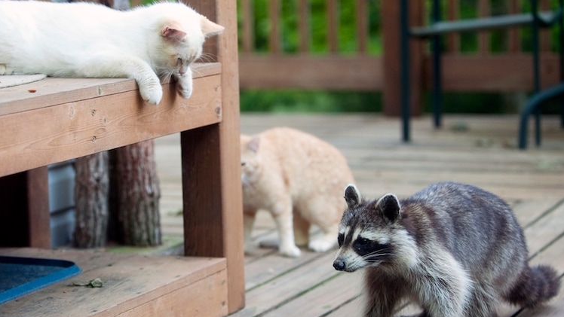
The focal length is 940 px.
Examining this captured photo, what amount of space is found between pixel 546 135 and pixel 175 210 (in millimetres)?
3070

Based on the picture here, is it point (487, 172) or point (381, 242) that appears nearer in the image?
point (381, 242)

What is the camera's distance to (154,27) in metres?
3.05

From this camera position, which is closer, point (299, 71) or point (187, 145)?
point (187, 145)

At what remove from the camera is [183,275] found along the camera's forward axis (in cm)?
318

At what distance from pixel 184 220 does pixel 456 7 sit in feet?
16.3

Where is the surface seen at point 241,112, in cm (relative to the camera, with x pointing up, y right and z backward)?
(46, -40, -941)

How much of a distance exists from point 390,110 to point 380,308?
512 cm

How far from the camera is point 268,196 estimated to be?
4213mm

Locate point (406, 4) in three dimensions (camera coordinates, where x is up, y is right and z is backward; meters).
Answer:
(1.08, 0.87, -6.67)

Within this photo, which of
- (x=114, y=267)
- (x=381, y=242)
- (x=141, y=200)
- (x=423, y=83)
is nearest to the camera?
(x=381, y=242)

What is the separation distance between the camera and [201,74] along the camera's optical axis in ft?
10.5

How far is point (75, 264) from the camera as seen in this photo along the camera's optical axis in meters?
3.27

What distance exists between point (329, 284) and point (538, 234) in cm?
119

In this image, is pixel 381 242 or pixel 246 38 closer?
pixel 381 242

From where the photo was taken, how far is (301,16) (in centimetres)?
820

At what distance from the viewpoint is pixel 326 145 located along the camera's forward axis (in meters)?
4.51

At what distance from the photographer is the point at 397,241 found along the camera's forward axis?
9.20 feet

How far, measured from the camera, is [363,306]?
9.97 ft

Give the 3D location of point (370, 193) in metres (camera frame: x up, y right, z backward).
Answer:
(-0.19, 0.49, -5.20)

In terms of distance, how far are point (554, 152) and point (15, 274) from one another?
4175 millimetres

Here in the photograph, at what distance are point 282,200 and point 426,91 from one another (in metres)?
4.14

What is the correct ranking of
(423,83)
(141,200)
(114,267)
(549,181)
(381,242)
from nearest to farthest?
(381,242)
(114,267)
(141,200)
(549,181)
(423,83)
